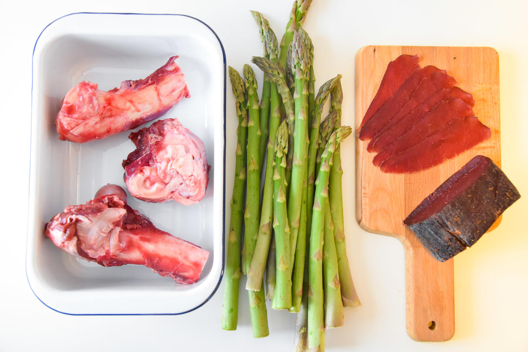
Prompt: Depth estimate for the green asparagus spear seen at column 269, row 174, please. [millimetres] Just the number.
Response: 410

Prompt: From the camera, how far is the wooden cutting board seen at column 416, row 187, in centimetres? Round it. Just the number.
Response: 42

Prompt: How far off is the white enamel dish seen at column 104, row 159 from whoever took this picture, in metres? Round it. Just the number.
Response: 0.42

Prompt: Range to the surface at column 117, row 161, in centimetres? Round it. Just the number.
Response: 42

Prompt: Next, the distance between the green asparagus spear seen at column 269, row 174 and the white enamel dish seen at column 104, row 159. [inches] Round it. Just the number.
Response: 6

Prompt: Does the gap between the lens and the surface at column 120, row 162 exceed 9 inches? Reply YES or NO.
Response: YES

